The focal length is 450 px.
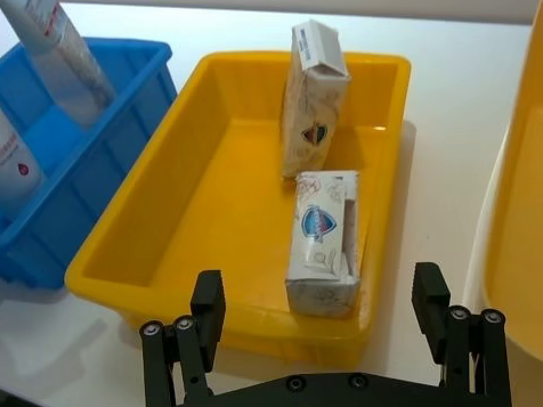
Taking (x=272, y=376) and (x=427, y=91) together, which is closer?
(x=272, y=376)

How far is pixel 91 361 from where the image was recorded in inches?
12.21

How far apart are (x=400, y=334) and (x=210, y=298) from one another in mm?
166

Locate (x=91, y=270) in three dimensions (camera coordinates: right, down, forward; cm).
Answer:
(-10.7, 4.0, 27.4)

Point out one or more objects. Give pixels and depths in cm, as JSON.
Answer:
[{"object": "taller tube", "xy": [43, 38], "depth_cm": 35.3}]

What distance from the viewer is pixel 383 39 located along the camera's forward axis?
49.6cm

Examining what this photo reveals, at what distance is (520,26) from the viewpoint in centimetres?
46.7

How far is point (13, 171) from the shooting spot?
363mm

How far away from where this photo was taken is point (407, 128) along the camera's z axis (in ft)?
1.320

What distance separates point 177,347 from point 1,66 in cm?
41.1

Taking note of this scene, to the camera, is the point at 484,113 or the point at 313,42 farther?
the point at 484,113

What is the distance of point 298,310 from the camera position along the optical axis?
0.217 m

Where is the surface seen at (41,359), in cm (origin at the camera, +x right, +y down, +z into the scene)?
(-15.9, 10.9, 31.7)

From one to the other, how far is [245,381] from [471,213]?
0.205 m

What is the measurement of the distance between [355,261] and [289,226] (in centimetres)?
15.0

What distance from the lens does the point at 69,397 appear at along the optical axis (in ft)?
0.973

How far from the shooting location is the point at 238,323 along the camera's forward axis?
22.6cm

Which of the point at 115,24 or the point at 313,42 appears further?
the point at 115,24
